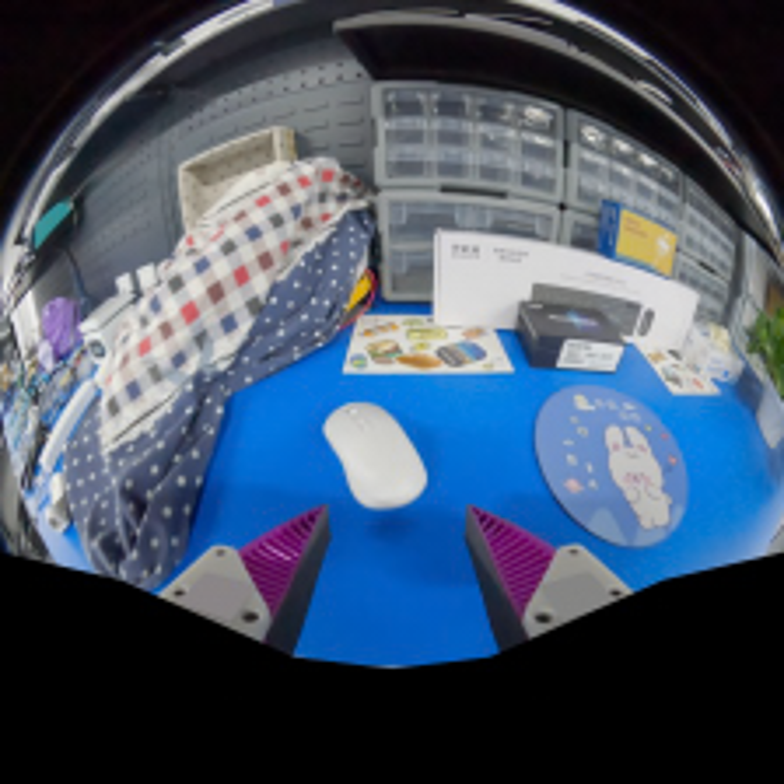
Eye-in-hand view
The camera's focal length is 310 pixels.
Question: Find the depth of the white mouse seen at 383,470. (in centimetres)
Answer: 23.7

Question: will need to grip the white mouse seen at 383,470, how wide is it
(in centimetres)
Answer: 5.8

